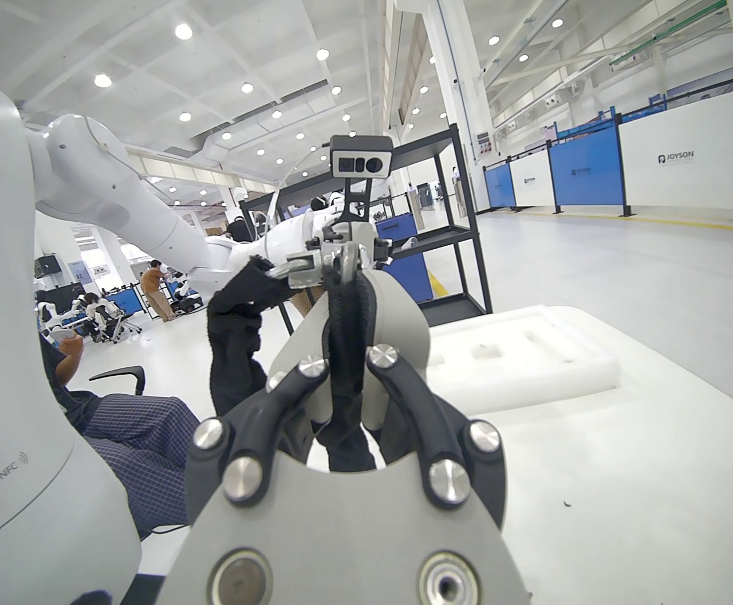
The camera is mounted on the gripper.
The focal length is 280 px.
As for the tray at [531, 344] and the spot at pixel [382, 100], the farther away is the spot at pixel [382, 100].
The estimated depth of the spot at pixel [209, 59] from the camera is 14 feet.
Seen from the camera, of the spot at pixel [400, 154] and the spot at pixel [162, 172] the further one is the spot at pixel [162, 172].
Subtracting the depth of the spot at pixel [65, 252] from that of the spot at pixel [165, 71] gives -4 feet.
